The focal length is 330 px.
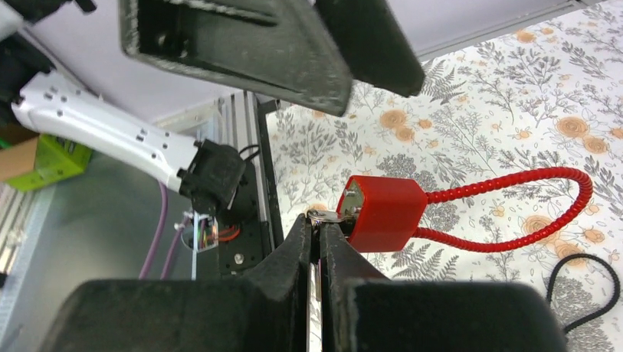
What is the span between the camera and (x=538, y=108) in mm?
513

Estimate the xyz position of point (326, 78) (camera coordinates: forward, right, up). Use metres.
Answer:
(0.104, 0.005, 0.030)

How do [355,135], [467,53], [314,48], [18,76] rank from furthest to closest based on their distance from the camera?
1. [467,53]
2. [355,135]
3. [18,76]
4. [314,48]

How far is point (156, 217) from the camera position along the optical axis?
1.955 feet

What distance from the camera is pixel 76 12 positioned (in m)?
0.56

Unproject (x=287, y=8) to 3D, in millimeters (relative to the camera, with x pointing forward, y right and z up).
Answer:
(102, -7, 52)

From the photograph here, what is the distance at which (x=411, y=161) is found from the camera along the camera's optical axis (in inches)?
20.51

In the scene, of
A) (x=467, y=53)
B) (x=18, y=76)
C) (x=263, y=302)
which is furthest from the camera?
(x=467, y=53)

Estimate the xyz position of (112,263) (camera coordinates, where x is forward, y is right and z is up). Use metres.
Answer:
(0.563, -0.338, -0.149)

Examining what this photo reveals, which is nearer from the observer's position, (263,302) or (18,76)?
(263,302)

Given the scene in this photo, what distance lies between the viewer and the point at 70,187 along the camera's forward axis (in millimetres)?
707

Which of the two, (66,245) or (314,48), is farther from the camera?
(66,245)

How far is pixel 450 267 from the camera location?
16.40 inches

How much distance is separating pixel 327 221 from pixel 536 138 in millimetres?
491

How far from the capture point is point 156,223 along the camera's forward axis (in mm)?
587

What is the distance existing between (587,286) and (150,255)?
60.7cm

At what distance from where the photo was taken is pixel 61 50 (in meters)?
0.60

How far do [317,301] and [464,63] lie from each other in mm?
633

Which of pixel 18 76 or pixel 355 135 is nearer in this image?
pixel 18 76

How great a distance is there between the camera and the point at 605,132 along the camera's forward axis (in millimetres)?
461

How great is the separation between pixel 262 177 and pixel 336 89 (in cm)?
48.8

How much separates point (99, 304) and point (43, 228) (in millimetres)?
812

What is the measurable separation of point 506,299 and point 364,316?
0.047 ft
